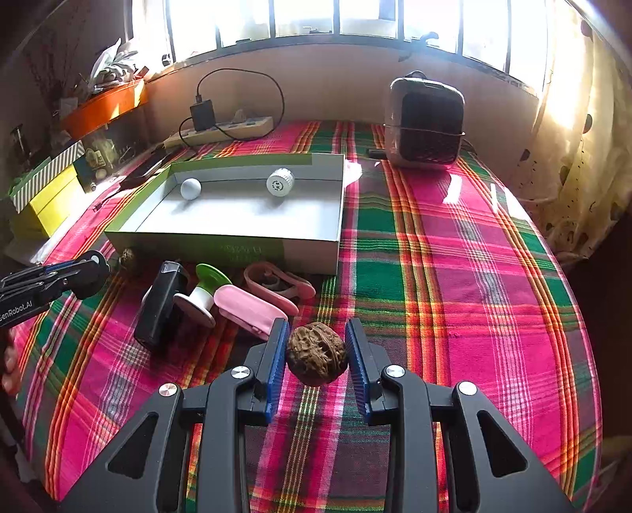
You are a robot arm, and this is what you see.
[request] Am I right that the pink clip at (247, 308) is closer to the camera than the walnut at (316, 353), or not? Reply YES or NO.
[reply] NO
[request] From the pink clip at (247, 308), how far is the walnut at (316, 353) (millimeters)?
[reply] I get 59 mm.
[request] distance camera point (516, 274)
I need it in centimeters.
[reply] Its depth is about 17.5 cm.
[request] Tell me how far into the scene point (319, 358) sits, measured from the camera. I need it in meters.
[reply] Roughly 0.099 m from the viewpoint.
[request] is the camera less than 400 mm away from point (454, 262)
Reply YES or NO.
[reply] YES
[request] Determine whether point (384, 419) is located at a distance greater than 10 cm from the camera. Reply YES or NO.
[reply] NO
